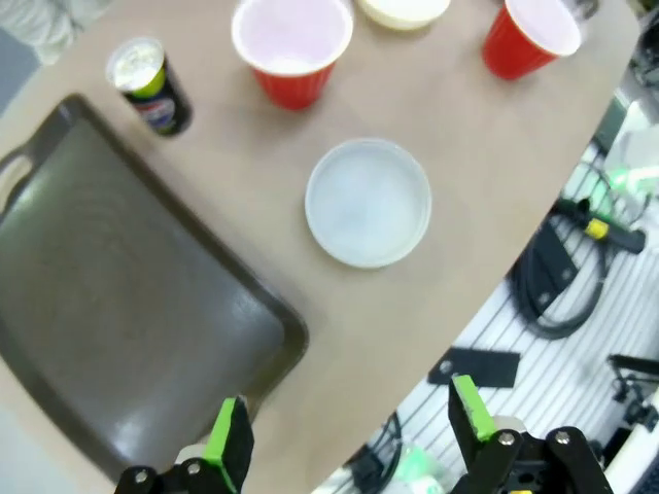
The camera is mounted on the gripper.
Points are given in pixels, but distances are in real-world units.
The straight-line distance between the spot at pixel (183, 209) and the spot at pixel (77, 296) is 15.8 centimeters.
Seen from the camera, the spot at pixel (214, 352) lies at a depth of 34.7 centimeters.
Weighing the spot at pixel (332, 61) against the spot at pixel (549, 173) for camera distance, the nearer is the spot at pixel (332, 61).
